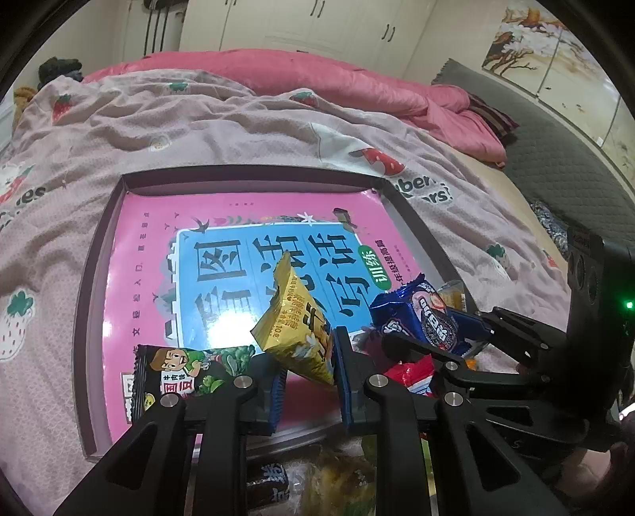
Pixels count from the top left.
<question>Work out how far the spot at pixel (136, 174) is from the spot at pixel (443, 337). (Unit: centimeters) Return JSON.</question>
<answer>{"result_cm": 28.7}</answer>
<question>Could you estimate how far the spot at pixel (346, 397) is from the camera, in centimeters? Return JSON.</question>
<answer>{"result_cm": 7.5}</answer>
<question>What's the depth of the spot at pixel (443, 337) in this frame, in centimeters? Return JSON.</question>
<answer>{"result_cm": 14.6}</answer>
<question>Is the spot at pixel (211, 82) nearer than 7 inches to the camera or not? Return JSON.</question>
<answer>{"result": false}</answer>
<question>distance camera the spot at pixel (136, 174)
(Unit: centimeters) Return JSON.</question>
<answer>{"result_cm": 17.1}</answer>
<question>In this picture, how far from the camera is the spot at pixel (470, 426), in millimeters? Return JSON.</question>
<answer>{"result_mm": 52}</answer>
